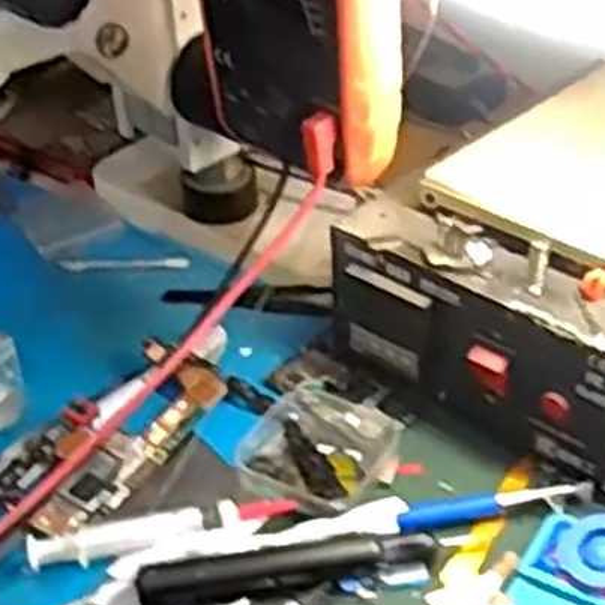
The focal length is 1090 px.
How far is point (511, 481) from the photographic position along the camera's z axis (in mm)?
504

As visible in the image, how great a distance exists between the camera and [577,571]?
452mm

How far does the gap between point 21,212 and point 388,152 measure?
0.324 metres

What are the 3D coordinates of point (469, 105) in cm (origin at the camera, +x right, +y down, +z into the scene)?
(11.3, -13.3, 73.1)

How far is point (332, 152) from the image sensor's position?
0.453m

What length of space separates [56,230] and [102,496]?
0.767 feet

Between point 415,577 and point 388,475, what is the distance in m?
0.055

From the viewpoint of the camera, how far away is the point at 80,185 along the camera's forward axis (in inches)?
28.39

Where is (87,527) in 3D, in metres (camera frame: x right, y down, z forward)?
(-0.090, 0.096, 0.484)

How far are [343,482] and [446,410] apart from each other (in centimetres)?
6.9

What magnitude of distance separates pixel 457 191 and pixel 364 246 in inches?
2.10

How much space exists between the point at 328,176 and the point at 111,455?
0.169 meters

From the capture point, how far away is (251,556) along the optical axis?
46.2 cm

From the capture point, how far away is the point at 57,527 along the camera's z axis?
1.615 feet

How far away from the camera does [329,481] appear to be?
0.504m

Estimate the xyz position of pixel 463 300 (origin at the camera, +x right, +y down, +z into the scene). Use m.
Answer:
(0.073, -0.001, 0.494)

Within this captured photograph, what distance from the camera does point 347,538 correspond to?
0.464m

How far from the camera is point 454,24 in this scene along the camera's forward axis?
0.643 meters
